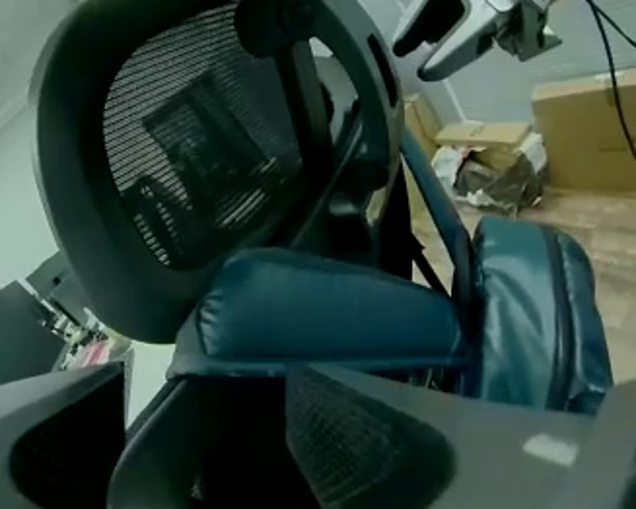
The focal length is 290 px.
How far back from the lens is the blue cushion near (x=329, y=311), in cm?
about 15.8 cm
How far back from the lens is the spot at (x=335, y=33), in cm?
about 12.8 cm
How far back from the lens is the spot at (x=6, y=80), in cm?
about 151.7 cm
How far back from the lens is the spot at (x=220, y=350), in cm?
about 12.6 cm
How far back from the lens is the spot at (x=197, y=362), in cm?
about 12.1 cm
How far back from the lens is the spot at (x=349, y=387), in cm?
about 7.3 cm
